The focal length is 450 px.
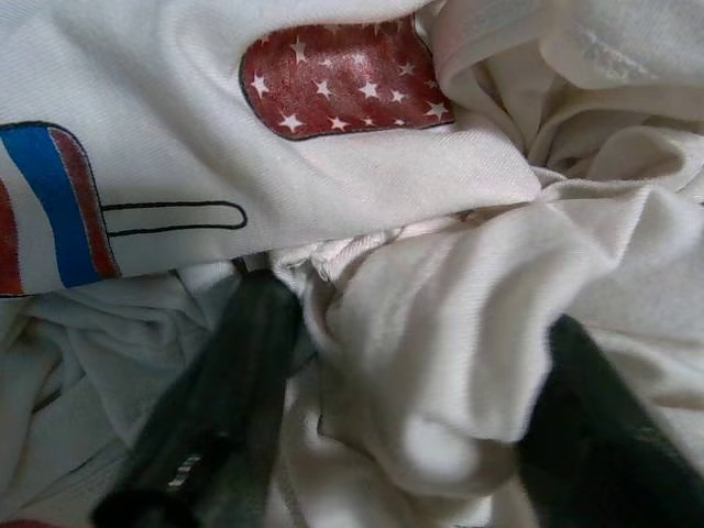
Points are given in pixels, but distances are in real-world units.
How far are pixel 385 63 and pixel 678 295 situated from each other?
70 millimetres

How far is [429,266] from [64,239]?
6.5 cm

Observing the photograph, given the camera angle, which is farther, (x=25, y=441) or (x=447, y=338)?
(x=25, y=441)

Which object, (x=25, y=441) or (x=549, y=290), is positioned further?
(x=25, y=441)

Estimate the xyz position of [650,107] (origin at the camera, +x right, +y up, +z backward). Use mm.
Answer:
(51, 26, -76)

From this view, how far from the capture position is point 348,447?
0.278 feet

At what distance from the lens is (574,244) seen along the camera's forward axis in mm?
75

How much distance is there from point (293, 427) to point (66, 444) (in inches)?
2.25

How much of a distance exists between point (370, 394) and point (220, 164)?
0.046 m

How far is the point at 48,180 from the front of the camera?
0.241 ft

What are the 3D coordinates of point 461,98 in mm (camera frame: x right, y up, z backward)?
(22, 32, -88)

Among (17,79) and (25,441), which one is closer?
(17,79)

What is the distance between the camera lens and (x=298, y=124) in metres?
0.080

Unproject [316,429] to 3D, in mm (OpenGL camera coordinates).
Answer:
(-7, -33, -86)

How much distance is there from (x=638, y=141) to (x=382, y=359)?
0.208ft

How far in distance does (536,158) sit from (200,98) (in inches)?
2.68

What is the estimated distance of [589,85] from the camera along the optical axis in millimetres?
74

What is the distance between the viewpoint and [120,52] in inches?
2.63

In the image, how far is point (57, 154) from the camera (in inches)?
2.84

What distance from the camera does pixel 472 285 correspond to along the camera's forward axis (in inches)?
2.76

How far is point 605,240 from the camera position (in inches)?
3.02
